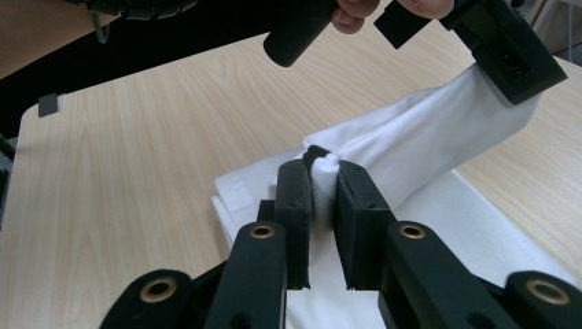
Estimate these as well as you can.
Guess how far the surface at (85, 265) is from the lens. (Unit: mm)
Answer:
~221 millimetres
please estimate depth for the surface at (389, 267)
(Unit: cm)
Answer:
~7.1 centimetres
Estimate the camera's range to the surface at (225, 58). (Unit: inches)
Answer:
~16.2 inches
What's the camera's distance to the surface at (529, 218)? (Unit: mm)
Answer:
~220 millimetres
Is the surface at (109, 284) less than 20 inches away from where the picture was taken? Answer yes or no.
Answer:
yes
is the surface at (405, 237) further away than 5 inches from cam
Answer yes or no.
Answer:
no
